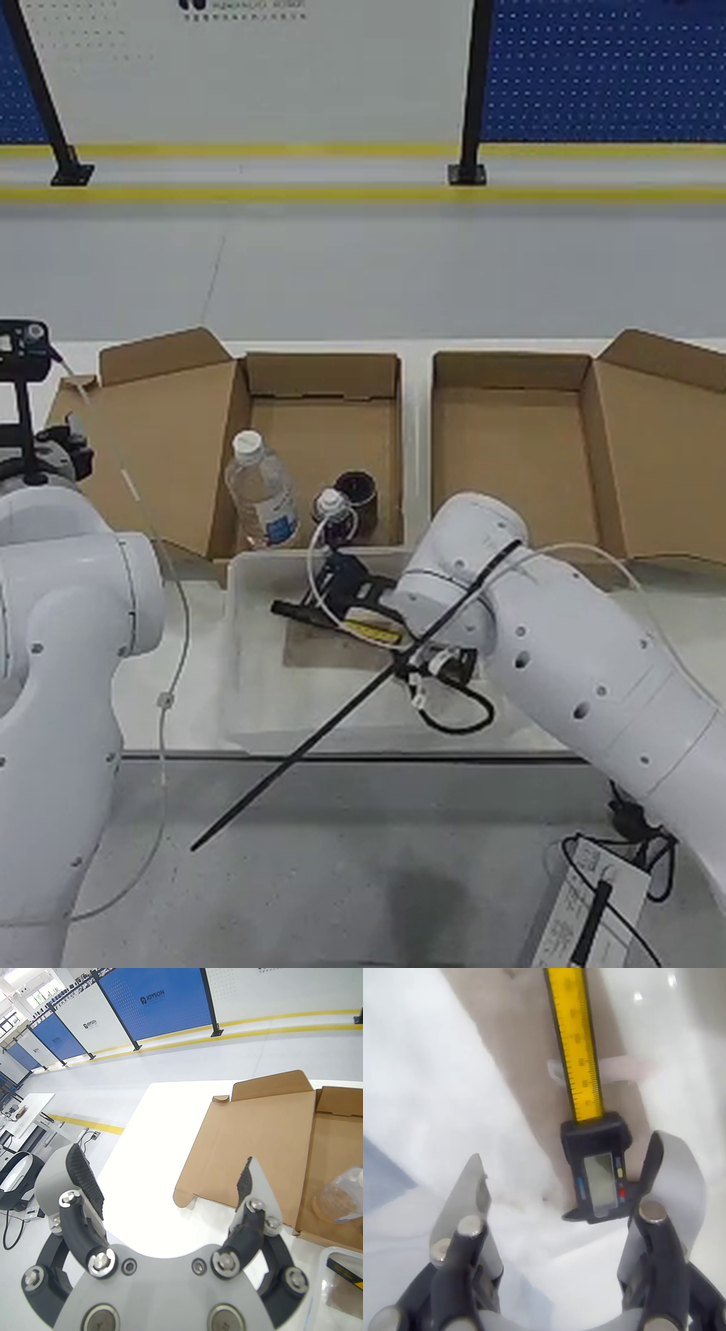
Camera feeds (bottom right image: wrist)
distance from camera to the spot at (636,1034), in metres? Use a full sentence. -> The range from the camera to the spot at (636,1034) is 0.122 metres.
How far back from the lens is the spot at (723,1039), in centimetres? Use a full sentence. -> The z-distance from the camera to the spot at (723,1039) is 12.1 centimetres.
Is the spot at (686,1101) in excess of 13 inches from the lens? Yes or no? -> no
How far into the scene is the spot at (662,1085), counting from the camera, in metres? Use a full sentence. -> The spot at (662,1085) lies at roughly 0.135 metres from the camera.
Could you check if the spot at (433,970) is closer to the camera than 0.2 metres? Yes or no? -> yes
